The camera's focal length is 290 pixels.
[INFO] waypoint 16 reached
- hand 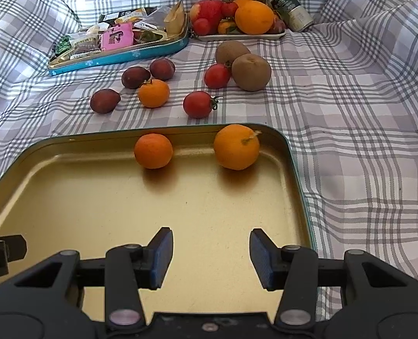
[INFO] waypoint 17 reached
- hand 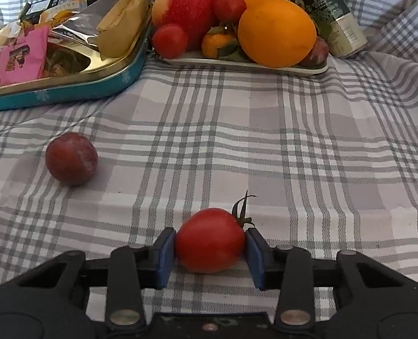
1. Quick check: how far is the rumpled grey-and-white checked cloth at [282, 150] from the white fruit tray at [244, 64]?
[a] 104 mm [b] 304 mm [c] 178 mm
a
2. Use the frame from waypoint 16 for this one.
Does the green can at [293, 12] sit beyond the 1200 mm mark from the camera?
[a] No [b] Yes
a
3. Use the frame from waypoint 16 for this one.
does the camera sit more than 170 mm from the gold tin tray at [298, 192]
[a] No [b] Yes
b
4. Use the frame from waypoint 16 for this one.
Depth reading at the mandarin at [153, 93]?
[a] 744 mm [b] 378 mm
b
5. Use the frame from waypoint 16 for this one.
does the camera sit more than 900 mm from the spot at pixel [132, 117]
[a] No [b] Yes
a
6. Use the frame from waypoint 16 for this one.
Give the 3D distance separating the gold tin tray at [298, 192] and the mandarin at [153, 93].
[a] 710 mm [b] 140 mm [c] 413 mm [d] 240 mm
d
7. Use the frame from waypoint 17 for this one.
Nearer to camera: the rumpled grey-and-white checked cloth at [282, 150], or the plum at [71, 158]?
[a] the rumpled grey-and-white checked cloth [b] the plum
b
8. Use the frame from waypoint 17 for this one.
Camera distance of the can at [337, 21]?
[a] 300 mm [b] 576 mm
a
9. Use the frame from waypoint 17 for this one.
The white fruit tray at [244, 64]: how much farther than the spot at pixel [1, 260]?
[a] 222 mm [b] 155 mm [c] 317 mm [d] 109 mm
d
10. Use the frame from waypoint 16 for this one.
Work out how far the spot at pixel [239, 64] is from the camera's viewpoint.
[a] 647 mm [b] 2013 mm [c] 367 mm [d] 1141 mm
c
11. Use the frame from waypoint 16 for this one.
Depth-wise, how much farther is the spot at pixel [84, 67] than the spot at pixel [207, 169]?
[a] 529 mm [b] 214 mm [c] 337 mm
b
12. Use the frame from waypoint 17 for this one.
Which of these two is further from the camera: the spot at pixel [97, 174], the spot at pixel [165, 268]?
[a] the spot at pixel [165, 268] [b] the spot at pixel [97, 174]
b
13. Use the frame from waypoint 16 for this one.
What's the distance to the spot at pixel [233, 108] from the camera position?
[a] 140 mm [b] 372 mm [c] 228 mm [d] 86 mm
b
